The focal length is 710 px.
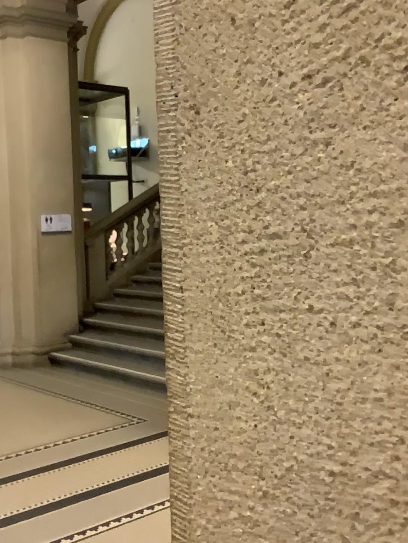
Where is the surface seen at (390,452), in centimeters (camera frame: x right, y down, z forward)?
(8, 8, 33)

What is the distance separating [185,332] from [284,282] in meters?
0.09

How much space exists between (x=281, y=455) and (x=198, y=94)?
0.68 feet

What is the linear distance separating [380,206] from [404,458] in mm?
113

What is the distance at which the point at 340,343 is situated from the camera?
347 mm

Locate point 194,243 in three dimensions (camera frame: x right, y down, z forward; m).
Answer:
(-0.01, -0.02, 0.42)

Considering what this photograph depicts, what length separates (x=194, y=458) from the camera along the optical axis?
427mm

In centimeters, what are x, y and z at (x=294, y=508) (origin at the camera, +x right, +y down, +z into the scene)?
(5, 12, 38)

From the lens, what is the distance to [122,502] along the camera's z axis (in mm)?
4193

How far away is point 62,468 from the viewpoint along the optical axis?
15.5 feet

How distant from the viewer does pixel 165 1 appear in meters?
0.43

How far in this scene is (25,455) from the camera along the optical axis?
498 centimetres

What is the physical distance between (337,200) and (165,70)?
0.17 m

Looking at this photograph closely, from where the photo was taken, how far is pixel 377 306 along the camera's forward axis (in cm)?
33

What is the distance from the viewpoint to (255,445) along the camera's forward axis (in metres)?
0.39

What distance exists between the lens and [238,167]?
0.39 meters
